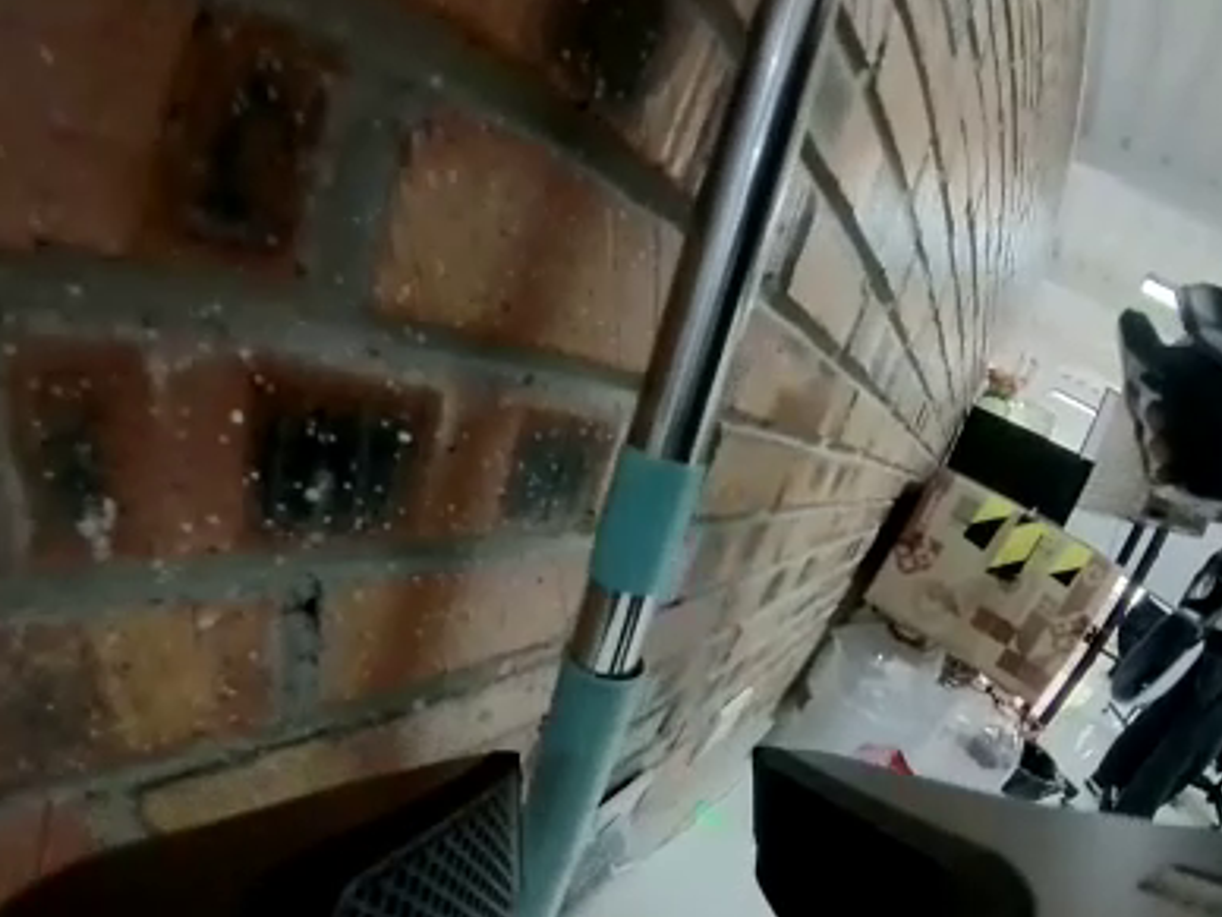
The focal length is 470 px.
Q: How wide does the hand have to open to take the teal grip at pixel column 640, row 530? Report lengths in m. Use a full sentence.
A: The true width of the teal grip at pixel column 640, row 530 is 0.024 meters.
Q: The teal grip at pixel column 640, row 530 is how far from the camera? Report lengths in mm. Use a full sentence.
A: In this image, the depth of the teal grip at pixel column 640, row 530 is roughly 130 millimeters.
